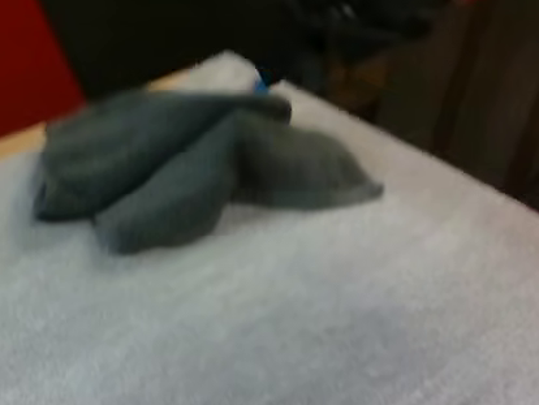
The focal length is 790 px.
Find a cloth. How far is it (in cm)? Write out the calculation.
Location: (149, 164)
Edges: (41, 191), (325, 134)
Apparent size = √((325 − 41)² + (191 − 134)²) = 290 px
Physical size ≈ 22.9 cm
Depth = focal length × physical size / apparent size = 790 × 22.9 / 290 = 62.4 cm
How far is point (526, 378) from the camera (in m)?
0.487
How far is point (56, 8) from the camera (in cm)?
105.1
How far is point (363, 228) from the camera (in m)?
0.570
